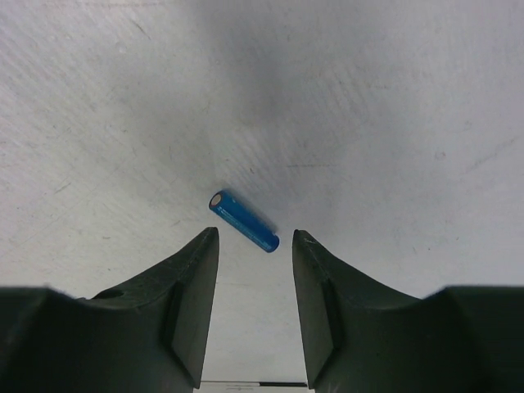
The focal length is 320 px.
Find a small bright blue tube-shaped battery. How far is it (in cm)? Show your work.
Position in the image: (244, 221)
Edge pixels: (214, 196), (278, 246)
Size in the image = √((278 - 214)² + (246 - 196)²) = 81 px
Actual size ≈ 4.0 cm
Depth = focal length · actual size / size in the image = 320 · 4.0 / 81 = 15.8 cm
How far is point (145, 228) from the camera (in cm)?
16.4
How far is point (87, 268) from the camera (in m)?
0.18
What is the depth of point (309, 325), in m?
0.10
